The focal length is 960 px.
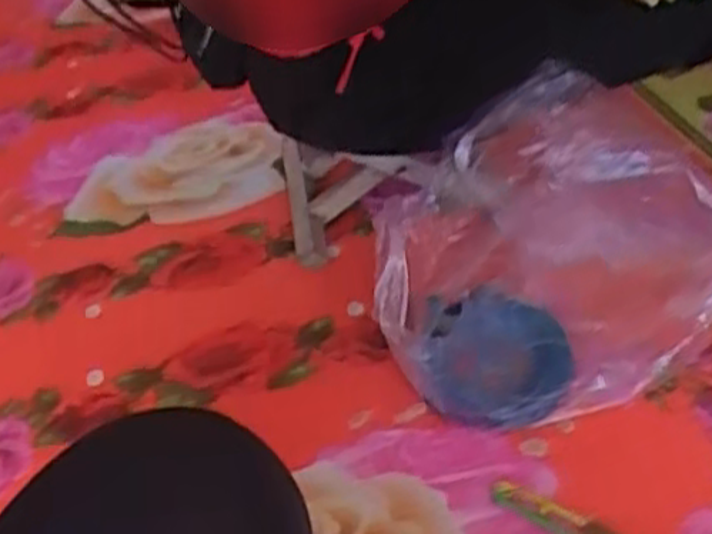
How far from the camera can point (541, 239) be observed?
1.035 metres

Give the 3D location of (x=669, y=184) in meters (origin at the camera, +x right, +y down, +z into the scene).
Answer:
(0.309, -0.081, 0.961)

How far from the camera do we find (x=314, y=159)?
3.949ft

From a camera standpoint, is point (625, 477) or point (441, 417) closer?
point (625, 477)

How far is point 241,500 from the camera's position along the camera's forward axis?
379 millimetres

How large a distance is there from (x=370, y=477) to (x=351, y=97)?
0.444 meters

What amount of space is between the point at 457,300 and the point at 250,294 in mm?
274

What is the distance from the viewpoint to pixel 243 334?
3.712 feet

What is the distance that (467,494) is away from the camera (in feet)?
2.872

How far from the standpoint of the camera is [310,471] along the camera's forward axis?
3.026 ft

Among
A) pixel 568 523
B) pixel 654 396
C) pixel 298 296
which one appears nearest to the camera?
pixel 568 523

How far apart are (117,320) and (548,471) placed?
0.552 m

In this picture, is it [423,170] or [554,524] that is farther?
[423,170]

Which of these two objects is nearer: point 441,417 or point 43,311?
point 441,417

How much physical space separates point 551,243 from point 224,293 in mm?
403

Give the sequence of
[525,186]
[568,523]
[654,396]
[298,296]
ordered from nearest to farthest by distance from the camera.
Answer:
[568,523] → [654,396] → [525,186] → [298,296]

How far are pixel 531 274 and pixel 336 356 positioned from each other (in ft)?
0.751

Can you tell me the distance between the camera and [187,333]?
43.98 inches

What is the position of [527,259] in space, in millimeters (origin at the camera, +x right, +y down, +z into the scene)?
(184, -8, 1041)

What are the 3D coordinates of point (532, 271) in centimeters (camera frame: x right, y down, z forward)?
(19.1, 0.5, 104.8)

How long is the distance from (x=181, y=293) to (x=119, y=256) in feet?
0.614

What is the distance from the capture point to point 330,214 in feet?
4.298

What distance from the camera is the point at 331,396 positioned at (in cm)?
103.7
